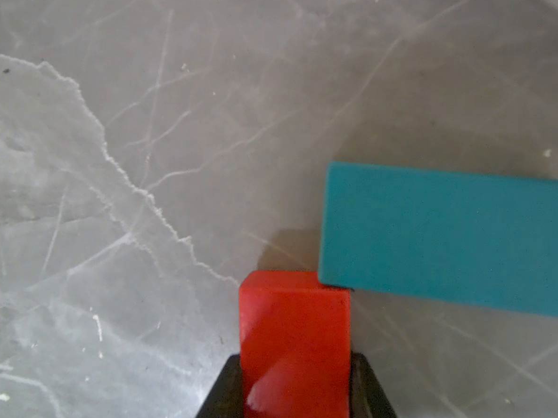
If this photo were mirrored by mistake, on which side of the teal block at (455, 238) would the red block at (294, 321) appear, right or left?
right
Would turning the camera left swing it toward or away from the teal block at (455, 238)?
away from
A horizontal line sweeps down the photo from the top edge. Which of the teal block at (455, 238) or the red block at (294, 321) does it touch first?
the teal block
